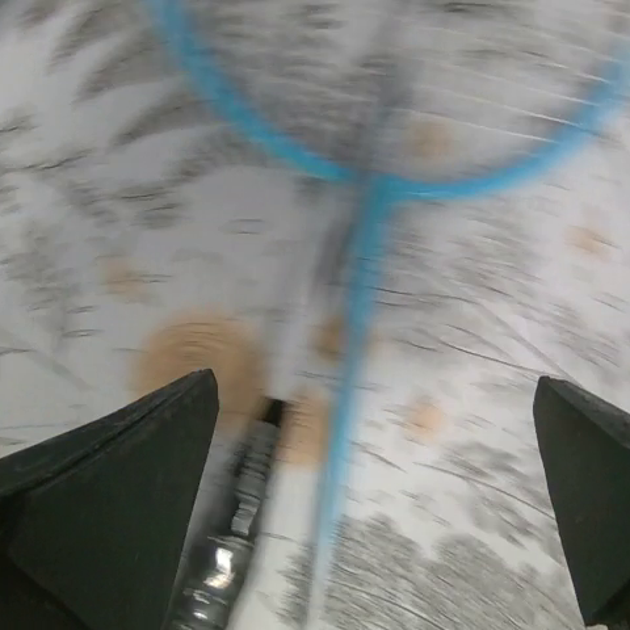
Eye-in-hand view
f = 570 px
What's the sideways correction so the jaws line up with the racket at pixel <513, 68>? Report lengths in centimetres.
Measured sideways from the fingers, the position of the racket at pixel <513, 68> is 5.2 centimetres right.
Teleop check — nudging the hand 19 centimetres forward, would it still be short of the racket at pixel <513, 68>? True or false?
False
